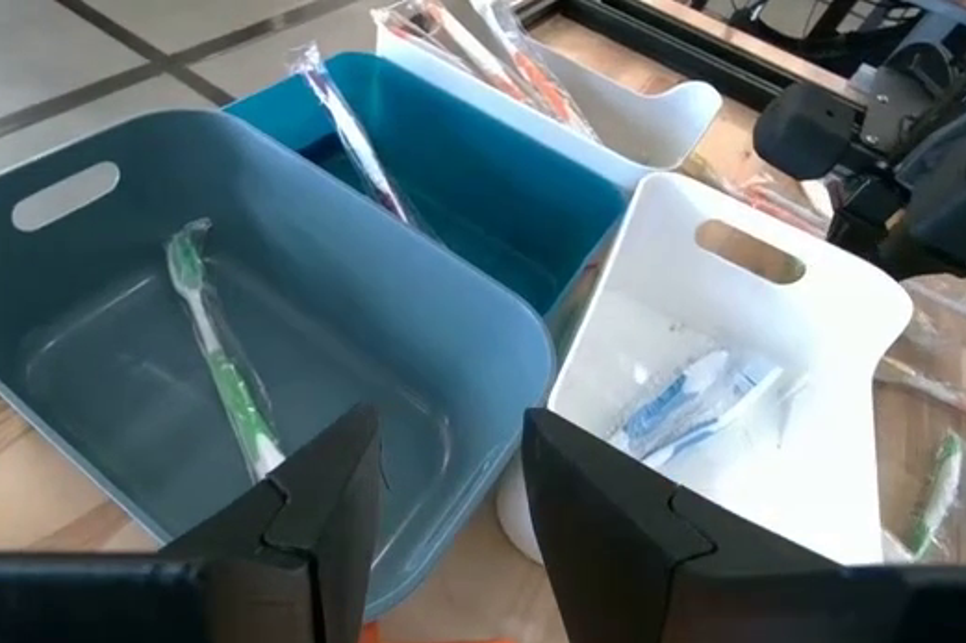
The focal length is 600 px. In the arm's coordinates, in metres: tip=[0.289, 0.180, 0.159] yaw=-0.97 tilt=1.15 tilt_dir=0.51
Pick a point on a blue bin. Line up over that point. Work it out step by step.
Blue bin: at (368, 321)
Spot straight below the gripper: (392, 587)
Offset right in the picture ~ -0.006 m
Offset up in the picture ~ 0.140 m
Picture right, in the arm's axes = (cos(yaw), sin(yaw)) = (cos(-0.97), sin(-0.97)) = (0.565, -0.825)
Picture up, in the arm's axes = (-sin(yaw), cos(yaw)) = (0.825, 0.565)
Move = offset right * picture right + offset up * picture up = -0.006 * (0.565, -0.825) + 0.140 * (0.825, 0.565) = (0.112, 0.084) m
Goal = tip + move = (0.289, 0.180) + (0.112, 0.084) = (0.401, 0.264) m
Length of the move = sqrt(0.112**2 + 0.084**2) = 0.140 m
Already lined up (within 0.02 m)? 0.140 >= 0.02, so no
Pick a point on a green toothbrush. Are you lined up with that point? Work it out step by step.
Green toothbrush: at (186, 267)
Spot straight below the gripper: (392, 587)
Offset right in the picture ~ -0.094 m
Offset up in the picture ~ 0.162 m
Picture right, in the arm's axes = (cos(yaw), sin(yaw)) = (cos(-0.97), sin(-0.97)) = (0.565, -0.825)
Picture up, in the arm's axes = (-sin(yaw), cos(yaw)) = (0.825, 0.565)
Move = offset right * picture right + offset up * picture up = -0.094 * (0.565, -0.825) + 0.162 * (0.825, 0.565) = (0.081, 0.169) m
Goal = tip + move = (0.289, 0.180) + (0.081, 0.169) = (0.370, 0.349) m
Length of the move = sqrt(0.081**2 + 0.169**2) = 0.187 m
Lined up (within 0.02 m)? 0.187 >= 0.02, so no
